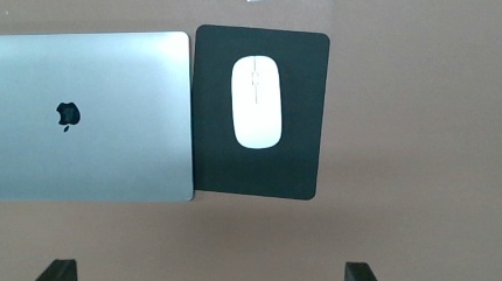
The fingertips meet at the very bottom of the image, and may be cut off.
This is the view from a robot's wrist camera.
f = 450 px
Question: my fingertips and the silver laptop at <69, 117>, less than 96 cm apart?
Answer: Yep

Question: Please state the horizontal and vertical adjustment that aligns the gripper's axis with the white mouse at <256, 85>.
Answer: Right: 2.9 cm, up: 4.8 cm

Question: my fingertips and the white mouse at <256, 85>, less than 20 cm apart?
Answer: Nope

